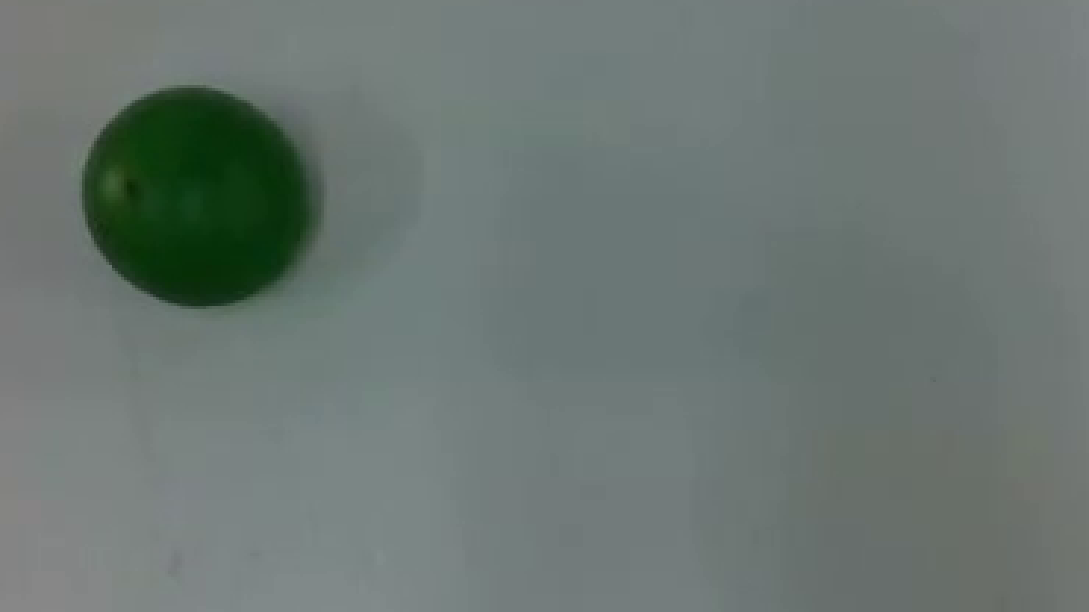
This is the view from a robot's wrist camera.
Grasp planning: width of the green ball seen at <201, 204>?
1. 0.066 m 2. 0.044 m
=> 2
Camera distance of the green ball seen at <201, 204>?
1. 0.210 m 2. 0.596 m 3. 0.354 m 4. 0.125 m
=> 3
